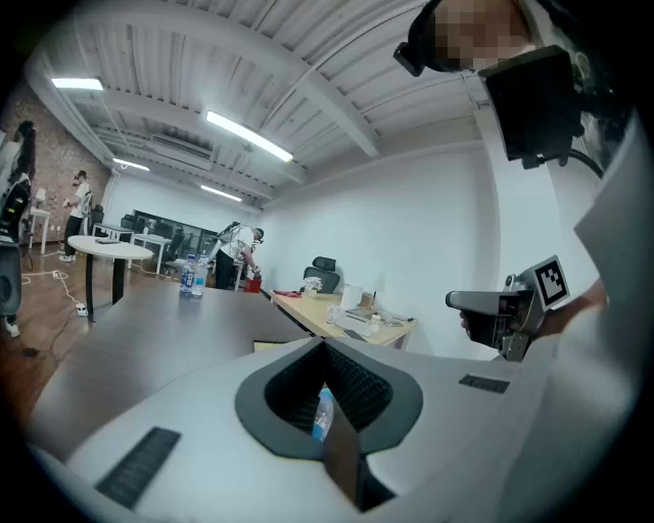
[INFO] distance from camera to the point at (332, 269) (cm): 208
[INFO] the point at (392, 233) z distance from camera (cm): 171
[INFO] the point at (323, 174) to the point at (221, 302) depth separation (cm): 206
[INFO] the point at (324, 227) vs the point at (189, 209) nearer: point at (324, 227)
[INFO] the point at (300, 337) range from camera (cm): 63
